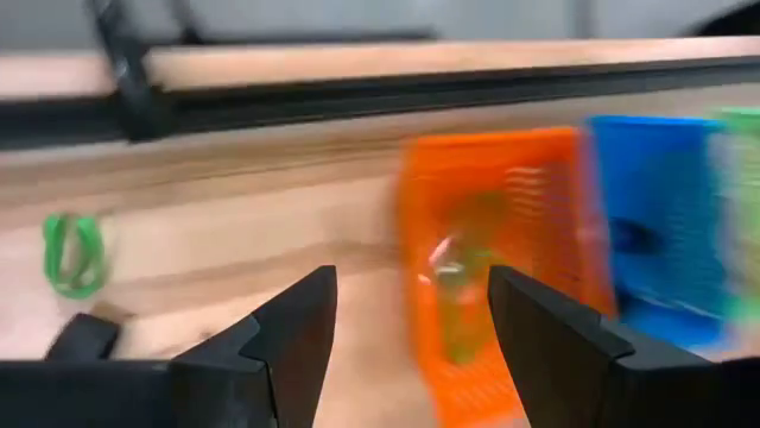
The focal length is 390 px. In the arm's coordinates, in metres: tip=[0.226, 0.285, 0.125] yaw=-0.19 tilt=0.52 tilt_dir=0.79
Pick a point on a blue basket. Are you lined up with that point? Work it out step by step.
Blue basket: at (658, 174)
Spot straight below the gripper: (332, 264)
Error right in the picture ≈ 0.246 m
Error up in the picture ≈ 0.065 m
Picture right, in the arm's axes = (cos(yaw), sin(yaw)) = (cos(-0.19), sin(-0.19)) = (0.982, -0.189)
Picture up, in the arm's axes = (-sin(yaw), cos(yaw)) = (0.189, 0.982)
Move = error right × picture right + error up × picture up = 0.246 × (0.982, -0.189) + 0.065 × (0.189, 0.982) = (0.254, 0.017) m
Goal = tip + move = (0.226, 0.285) + (0.254, 0.017) = (0.480, 0.302) m
Distance to move = √(0.254² + 0.017²) = 0.255 m
Lined up (within 0.02 m)? 0.255 ≥ 0.02, so no
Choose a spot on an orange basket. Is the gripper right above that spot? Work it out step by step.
Orange basket: at (524, 165)
Spot straight below the gripper: (332, 264)
Error right in the picture ≈ 0.127 m
Error up in the picture ≈ 0.064 m
Picture right, in the arm's axes = (cos(yaw), sin(yaw)) = (cos(-0.19), sin(-0.19)) = (0.982, -0.189)
Picture up, in the arm's axes = (-sin(yaw), cos(yaw)) = (0.189, 0.982)
Move = error right × picture right + error up × picture up = 0.127 × (0.982, -0.189) + 0.064 × (0.189, 0.982) = (0.137, 0.039) m
Goal = tip + move = (0.226, 0.285) + (0.137, 0.039) = (0.363, 0.324) m
Distance to move = √(0.137² + 0.039²) = 0.142 m
Lined up (within 0.02 m)? 0.142 ≥ 0.02, so no
